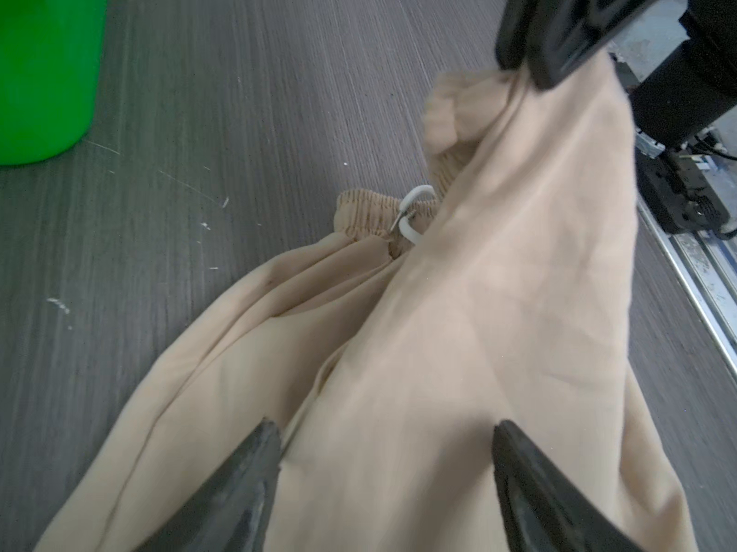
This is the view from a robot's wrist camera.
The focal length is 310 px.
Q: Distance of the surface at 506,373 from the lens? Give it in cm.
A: 9 cm
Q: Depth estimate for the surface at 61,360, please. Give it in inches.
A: 6 in
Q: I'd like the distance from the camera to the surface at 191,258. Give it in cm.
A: 17 cm
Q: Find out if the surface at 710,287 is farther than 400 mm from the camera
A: no
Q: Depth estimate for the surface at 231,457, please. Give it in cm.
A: 8 cm
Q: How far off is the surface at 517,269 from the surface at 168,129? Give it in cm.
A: 22 cm
